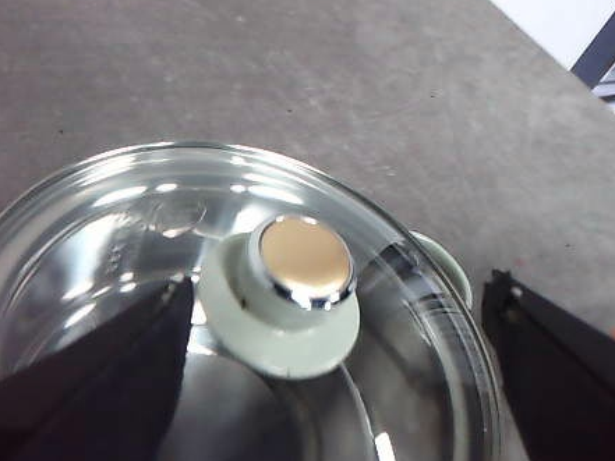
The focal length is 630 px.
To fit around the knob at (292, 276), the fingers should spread 6 cm.
